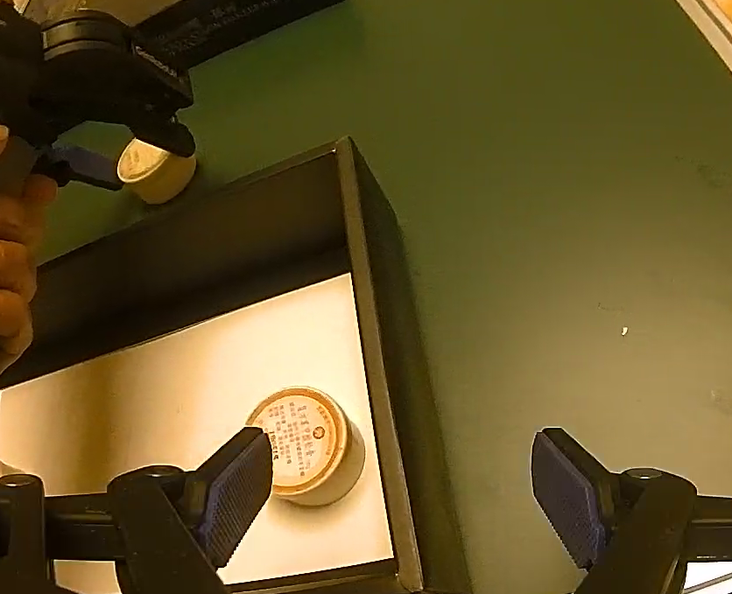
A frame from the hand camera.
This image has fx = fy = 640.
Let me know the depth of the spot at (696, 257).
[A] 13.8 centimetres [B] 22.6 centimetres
[B] 22.6 centimetres

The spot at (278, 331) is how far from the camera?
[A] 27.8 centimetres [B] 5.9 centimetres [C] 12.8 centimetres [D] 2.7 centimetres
[A] 27.8 centimetres

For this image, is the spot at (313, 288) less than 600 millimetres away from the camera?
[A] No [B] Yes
[B] Yes

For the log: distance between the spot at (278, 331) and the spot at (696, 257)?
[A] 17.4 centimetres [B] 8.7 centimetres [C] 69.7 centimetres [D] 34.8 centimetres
[A] 17.4 centimetres

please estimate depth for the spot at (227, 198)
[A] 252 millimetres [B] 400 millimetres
[A] 252 millimetres

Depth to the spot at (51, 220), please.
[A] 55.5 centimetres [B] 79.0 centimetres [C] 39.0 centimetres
[C] 39.0 centimetres

